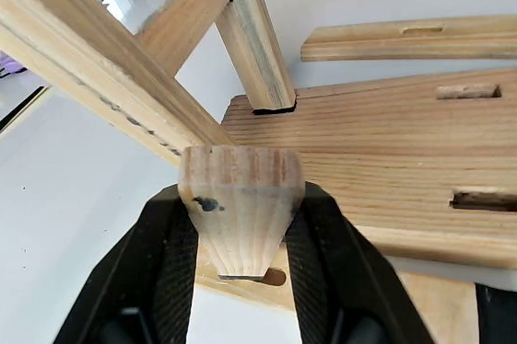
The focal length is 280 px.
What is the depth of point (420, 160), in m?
0.169
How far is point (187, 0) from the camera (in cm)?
14.5
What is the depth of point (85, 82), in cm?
9.8
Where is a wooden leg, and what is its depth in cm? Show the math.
Position in the image: (245, 27)
Opposite edges: (217, 25), (265, 4)
Size in pixels = sqrt((265 - 217)**2 + (25 - 4)**2) = 52 px
True size ~ 3.5 cm
Depth = focal length * true size / size in pixels = 280 * 3.5 / 52 = 18.8 cm
